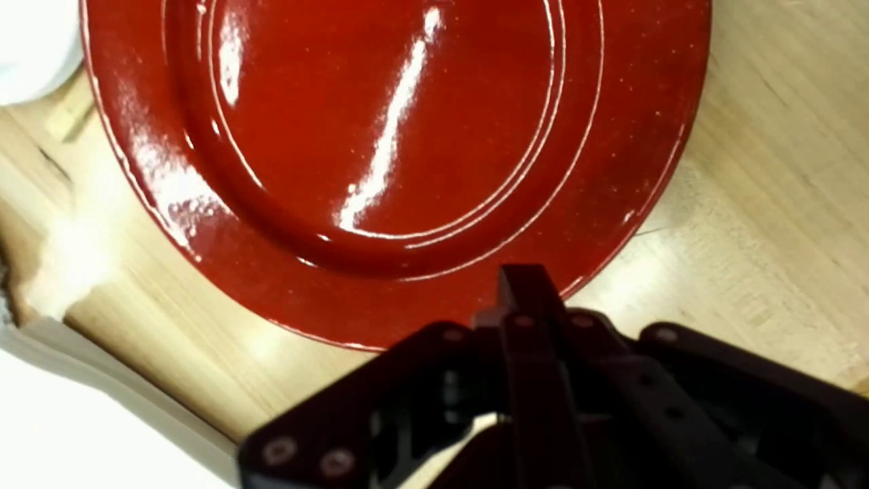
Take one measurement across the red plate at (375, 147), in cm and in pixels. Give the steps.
Physical span ≈ 24.3 cm
Opposite edges: (126, 174), (670, 174)
Apparent span = 670 - 126 = 544 px
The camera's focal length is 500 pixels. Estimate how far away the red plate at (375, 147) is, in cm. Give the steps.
Depth = focal length * physical span / apparent span = 500 * 24.3 / 544 = 22.3 cm
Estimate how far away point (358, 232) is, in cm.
24.2
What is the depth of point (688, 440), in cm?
7.8
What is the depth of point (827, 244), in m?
0.202
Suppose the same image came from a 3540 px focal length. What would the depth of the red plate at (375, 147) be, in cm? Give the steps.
Depth = focal length * physical span / apparent span = 3540 * 24.3 / 544 = 158.1 cm
